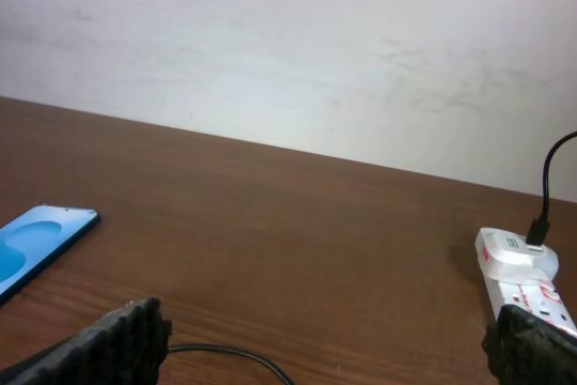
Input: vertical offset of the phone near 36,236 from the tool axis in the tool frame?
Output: For the arm to point straight at the phone near 36,236, its up/down shift in the gripper's frame is 11.3 cm down.
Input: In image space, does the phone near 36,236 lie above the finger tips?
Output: Yes.
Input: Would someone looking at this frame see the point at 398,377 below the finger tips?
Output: Yes.
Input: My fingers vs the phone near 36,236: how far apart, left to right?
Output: Roughly 29.6 cm to the left for the phone near 36,236.
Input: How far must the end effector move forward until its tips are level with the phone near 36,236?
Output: 21.9 cm ahead.
